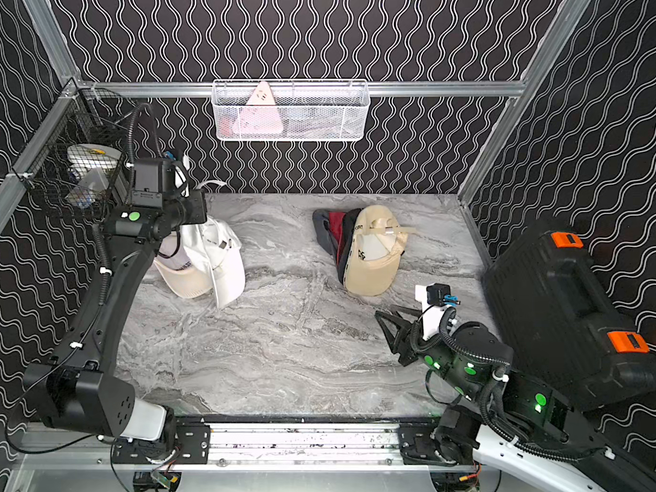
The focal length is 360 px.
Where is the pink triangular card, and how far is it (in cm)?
(255, 121), 89.4 cm
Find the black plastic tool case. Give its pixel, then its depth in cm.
(548, 290), 75.6 cm
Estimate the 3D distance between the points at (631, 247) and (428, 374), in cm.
45.7
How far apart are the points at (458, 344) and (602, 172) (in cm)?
103.0
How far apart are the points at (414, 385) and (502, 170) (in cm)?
69.5
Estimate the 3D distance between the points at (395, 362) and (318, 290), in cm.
26.5
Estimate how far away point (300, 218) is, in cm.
116.6
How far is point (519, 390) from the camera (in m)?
0.51
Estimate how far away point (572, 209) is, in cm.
80.1
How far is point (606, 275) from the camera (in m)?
0.70
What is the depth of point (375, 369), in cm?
86.8
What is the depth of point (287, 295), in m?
0.99
